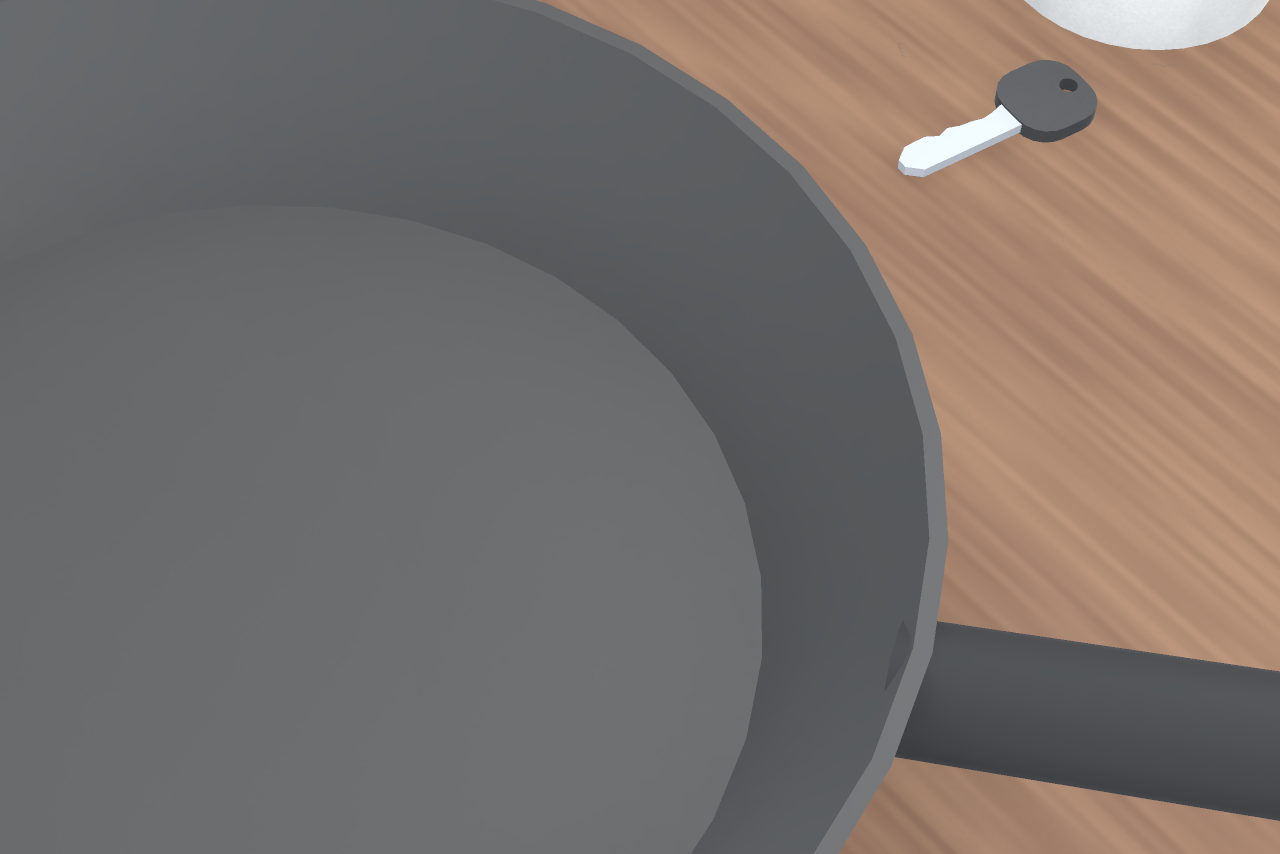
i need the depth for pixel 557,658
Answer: About 393 millimeters.
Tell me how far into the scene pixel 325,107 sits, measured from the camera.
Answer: About 446 millimeters.
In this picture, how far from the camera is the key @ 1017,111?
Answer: About 473 millimeters.
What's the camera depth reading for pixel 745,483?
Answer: About 413 millimeters.
